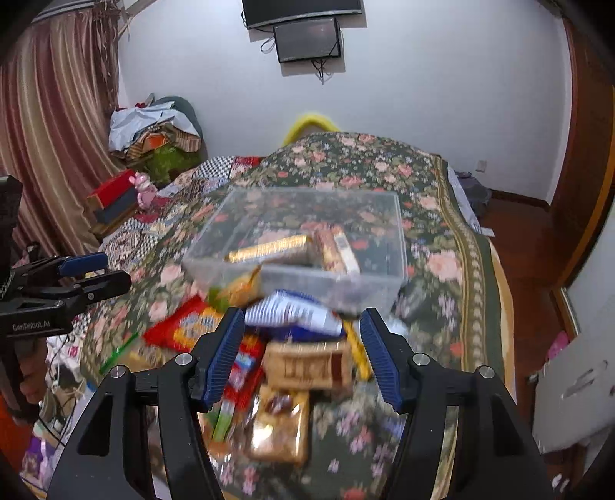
the point at (101, 237) camera distance: 89.0 cm.
the point at (205, 280) camera distance: 28.8 cm.
the point at (208, 307) camera distance: 24.3 cm.
the point at (461, 118) camera distance: 112.9 cm.
the point at (169, 335) camera distance: 19.1 cm.
the point at (461, 314) camera distance: 24.1 cm.
